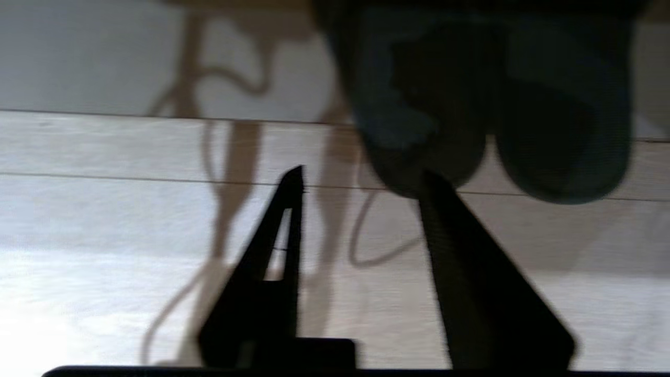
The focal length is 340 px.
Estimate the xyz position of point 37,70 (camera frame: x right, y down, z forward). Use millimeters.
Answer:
(-186, -72, 208)

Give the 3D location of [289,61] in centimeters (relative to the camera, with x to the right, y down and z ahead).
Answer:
(-2.9, -7.8, 20.8)

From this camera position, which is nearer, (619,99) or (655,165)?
(619,99)

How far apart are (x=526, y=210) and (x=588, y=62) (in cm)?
13.9

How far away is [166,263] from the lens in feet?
1.01

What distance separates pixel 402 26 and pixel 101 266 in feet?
1.06

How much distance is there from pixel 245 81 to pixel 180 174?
0.420 ft

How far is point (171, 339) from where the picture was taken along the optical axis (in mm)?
319

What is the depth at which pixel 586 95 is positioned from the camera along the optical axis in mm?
211

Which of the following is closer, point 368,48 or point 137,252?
point 368,48

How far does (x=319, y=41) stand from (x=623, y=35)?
0.604 ft

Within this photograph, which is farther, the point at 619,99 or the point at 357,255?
the point at 357,255

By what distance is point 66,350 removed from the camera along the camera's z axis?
1.046 ft

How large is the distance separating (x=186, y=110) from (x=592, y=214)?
0.35 meters

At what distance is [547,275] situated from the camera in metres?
0.31

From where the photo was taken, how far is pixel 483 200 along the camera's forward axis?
301 mm

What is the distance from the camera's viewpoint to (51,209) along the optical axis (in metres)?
0.30

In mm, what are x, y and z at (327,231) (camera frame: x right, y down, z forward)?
(-9, 39, 305)

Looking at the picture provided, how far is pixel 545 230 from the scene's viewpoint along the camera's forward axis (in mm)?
307

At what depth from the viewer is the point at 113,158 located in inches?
11.45

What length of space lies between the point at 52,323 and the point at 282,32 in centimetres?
34.3
